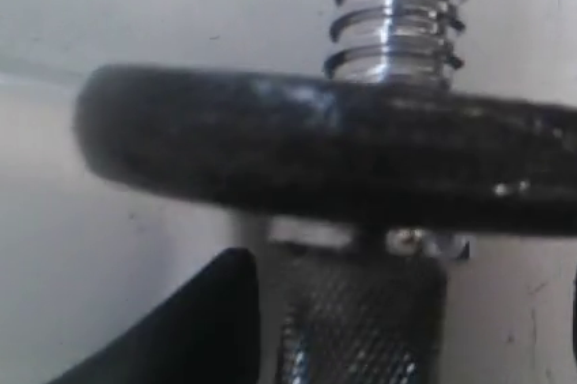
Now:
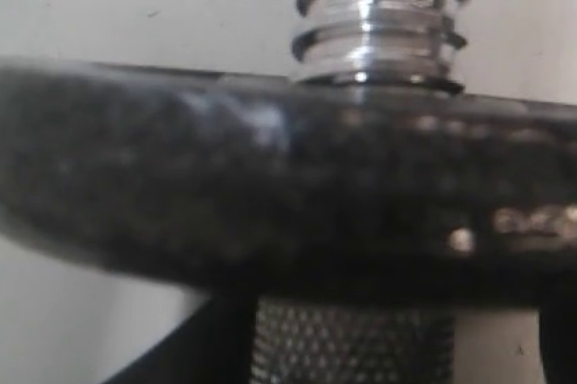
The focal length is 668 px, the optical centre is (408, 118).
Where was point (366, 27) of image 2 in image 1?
[385, 49]
